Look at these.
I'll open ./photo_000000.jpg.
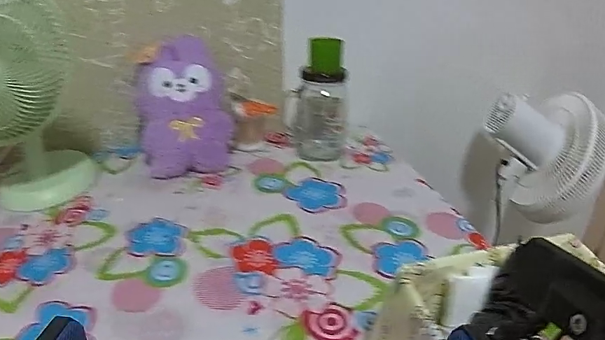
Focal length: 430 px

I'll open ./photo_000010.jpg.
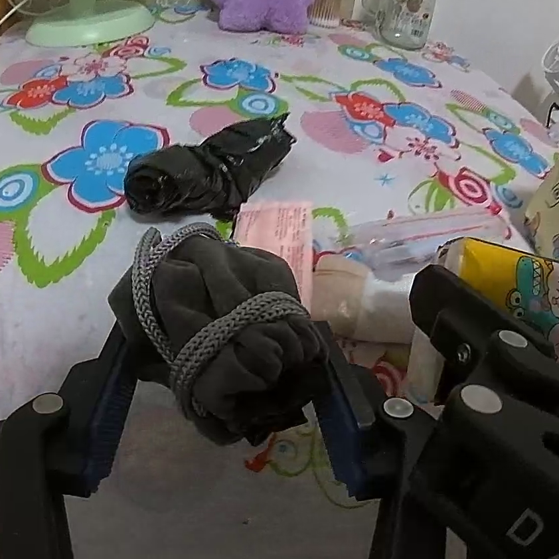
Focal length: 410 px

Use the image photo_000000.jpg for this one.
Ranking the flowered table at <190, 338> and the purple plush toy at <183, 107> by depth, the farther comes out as the purple plush toy.
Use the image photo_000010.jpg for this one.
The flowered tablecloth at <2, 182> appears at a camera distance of 239 mm.
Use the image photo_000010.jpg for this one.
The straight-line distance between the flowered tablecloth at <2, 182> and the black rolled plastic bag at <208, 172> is 141 mm.
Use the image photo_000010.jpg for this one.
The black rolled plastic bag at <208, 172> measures 46 mm across.
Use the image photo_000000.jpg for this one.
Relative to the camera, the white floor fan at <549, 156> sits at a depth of 724 mm.
